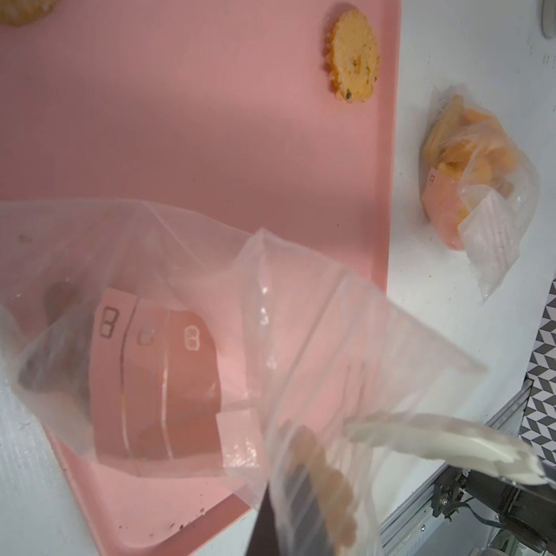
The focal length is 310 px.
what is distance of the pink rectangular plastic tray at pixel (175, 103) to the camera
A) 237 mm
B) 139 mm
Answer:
B)
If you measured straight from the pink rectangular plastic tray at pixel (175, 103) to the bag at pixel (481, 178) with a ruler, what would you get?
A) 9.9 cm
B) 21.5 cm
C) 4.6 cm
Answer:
B)
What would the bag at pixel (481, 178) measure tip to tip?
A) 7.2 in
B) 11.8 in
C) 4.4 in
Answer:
C)
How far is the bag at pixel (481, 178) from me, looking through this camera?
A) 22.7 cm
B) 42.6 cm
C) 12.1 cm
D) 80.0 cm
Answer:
A)
